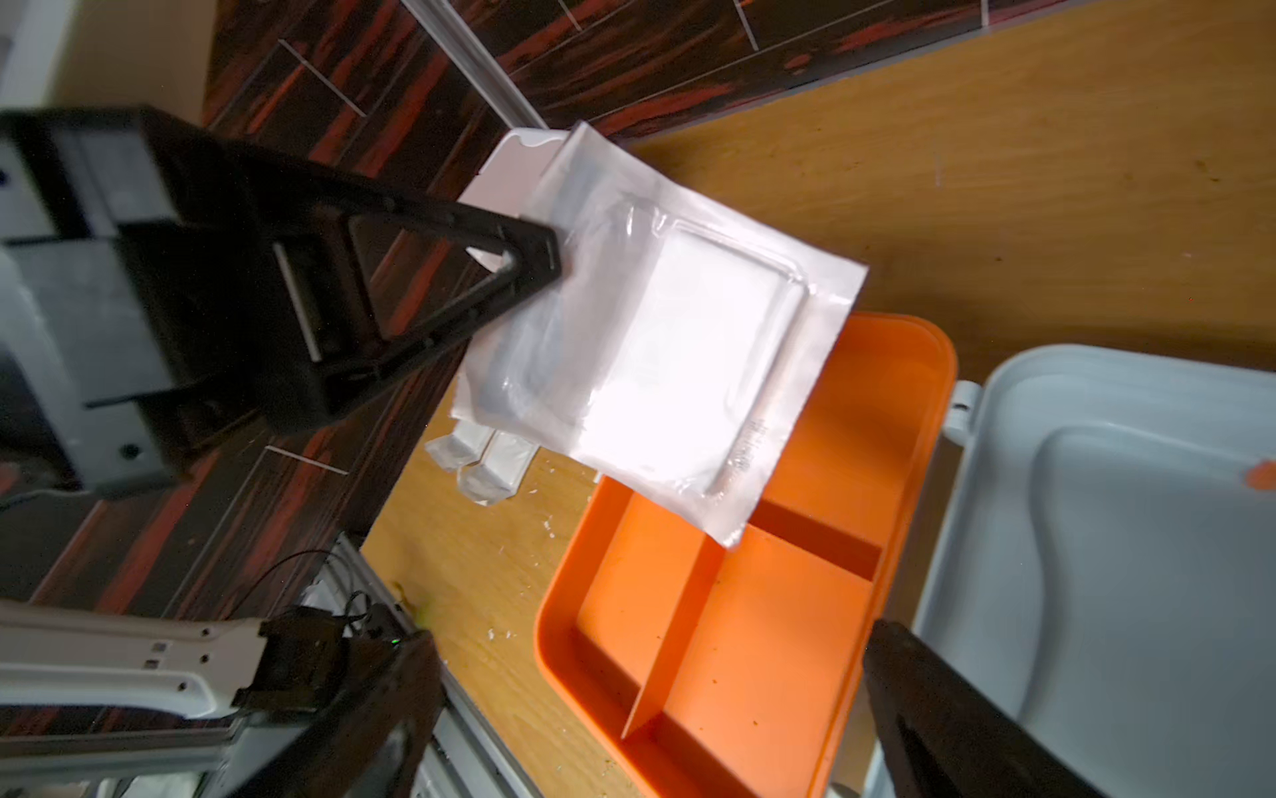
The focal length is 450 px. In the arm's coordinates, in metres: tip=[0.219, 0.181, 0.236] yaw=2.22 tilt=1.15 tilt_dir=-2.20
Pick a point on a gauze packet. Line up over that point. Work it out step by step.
Gauze packet: at (689, 346)
Going straight down, the gripper lands at: (819, 686)
Gap right in the image ≈ 0.009 m, ignoring height (the point only appears left of the landing spot because of the viewpoint)
Gap up in the image ≈ 0.082 m
Image right, in the arm's axes = (cos(yaw), sin(yaw)) = (cos(2.22), sin(2.22)) = (-0.605, 0.797)
Image up, in the arm's axes = (-sin(yaw), cos(yaw)) = (-0.797, -0.605)
Move = gap right * image right + gap up * image up = 0.009 * (-0.605, 0.797) + 0.082 * (-0.797, -0.605) = (-0.071, -0.042) m
Target = tip + move = (0.219, 0.181) + (-0.071, -0.042) = (0.148, 0.139) m
Distance to move = sqrt((-0.071)^2 + (-0.042)^2) = 0.082 m
Lined up already (within 0.02 m)? 0.082 >= 0.02, so no
